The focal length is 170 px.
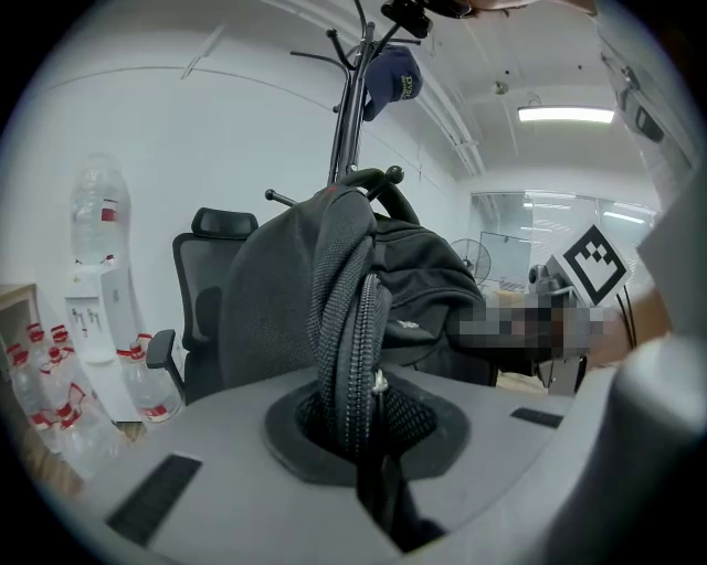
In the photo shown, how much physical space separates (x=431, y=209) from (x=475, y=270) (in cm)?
126.0

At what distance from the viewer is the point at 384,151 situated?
4.693ft

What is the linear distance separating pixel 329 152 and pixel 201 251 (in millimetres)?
1104

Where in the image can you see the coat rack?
[348,123]

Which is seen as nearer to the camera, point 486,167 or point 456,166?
point 486,167

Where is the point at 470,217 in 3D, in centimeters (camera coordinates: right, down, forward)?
(203.5, -112.6, 255.9)

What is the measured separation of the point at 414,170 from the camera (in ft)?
5.784

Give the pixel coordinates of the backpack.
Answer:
(322, 266)

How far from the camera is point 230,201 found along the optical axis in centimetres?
77.5

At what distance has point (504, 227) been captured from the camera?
2333 mm

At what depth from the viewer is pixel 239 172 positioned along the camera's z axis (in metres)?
0.764

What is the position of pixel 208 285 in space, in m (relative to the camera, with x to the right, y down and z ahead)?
(-0.716, 0.023, 0.653)

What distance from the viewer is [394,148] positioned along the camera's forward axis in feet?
4.938

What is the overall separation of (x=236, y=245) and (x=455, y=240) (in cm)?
324.0

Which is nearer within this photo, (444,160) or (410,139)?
(410,139)

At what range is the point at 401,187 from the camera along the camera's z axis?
1653mm

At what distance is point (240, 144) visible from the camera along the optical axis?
28.19 inches

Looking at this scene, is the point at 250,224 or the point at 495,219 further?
the point at 495,219

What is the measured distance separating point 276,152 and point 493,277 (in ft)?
11.592
